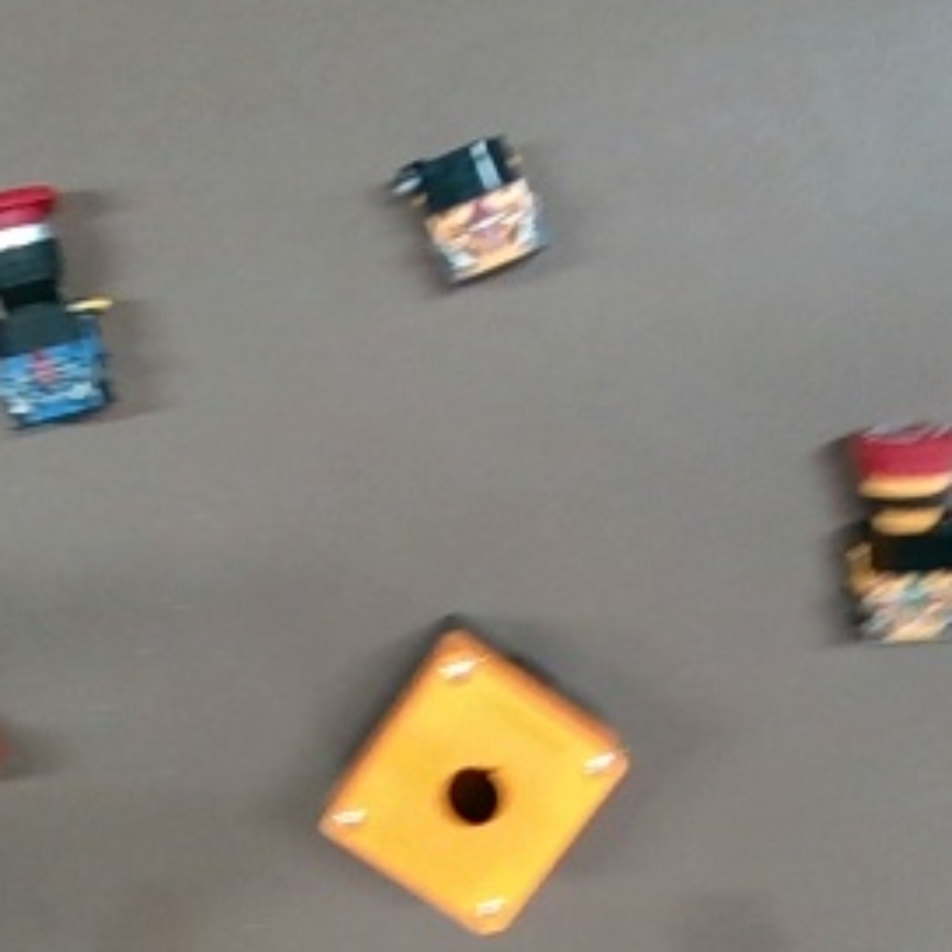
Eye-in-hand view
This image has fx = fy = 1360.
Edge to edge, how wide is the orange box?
7.6 cm
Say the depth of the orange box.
46.4 cm
